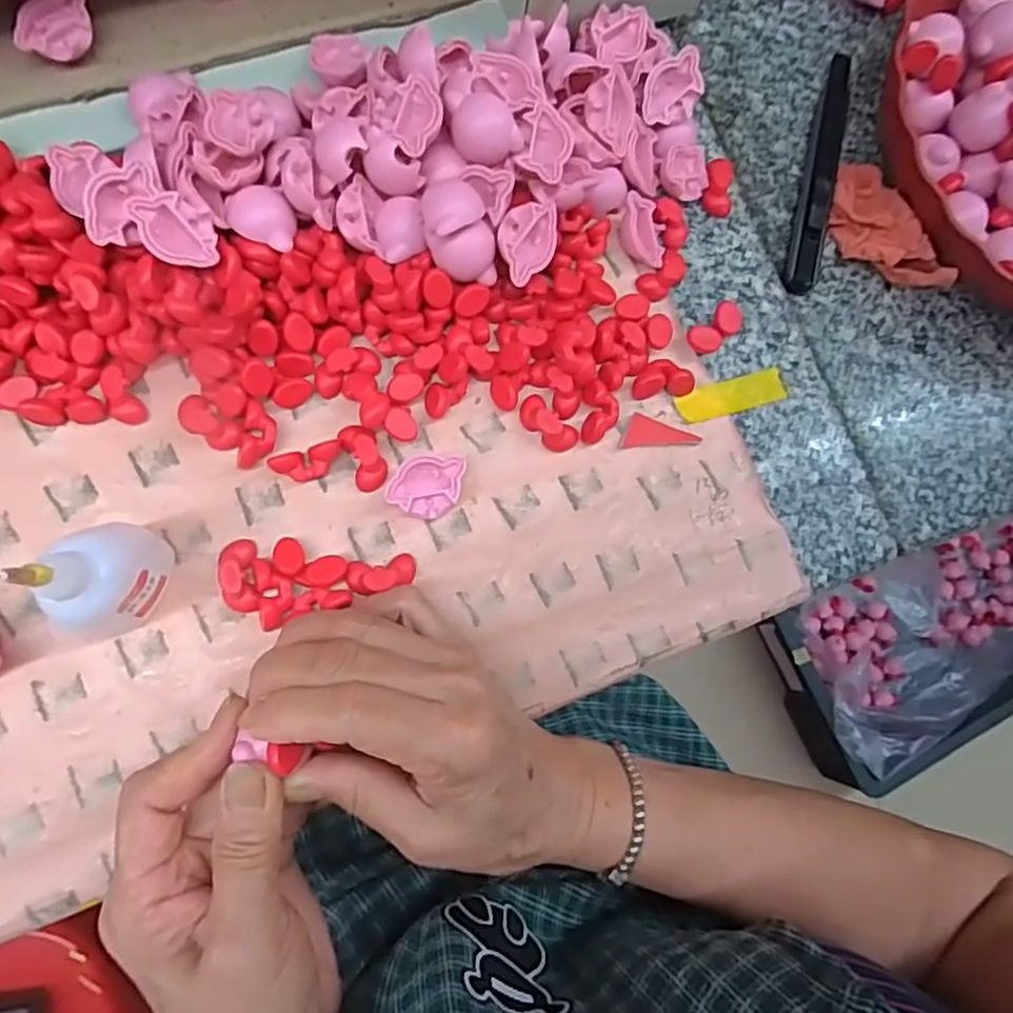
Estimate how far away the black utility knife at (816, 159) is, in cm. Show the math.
Edge pixels: (845, 54), (795, 295)
Actual span across the view ≈ 13.7 cm
Span in pixels = √((845 − 795)² + (295 − 54)²) = 246 px
Focal length ≈ 690 px
Depth = focal length × actual span / span in pixels = 690 × 13.7 / 246 = 38.4 cm
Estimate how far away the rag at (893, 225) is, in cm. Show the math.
Edge pixels: (842, 164), (935, 287)
Actual span across the view ≈ 8.3 cm
Span in pixels = √((935 − 842)² + (287 − 164)²) = 154 px
Depth = focal length × actual span / span in pixels = 690 × 8.3 / 154 = 37.2 cm
